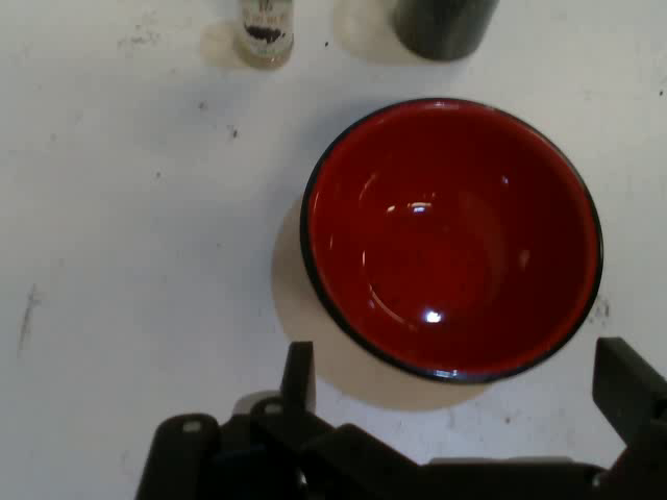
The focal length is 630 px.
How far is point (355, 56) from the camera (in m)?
0.43
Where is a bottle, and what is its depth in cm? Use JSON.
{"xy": [267, 20], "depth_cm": 38.3}
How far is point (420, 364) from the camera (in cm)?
30.2
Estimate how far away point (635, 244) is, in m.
0.40
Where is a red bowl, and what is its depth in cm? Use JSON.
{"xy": [452, 234], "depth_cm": 38.6}
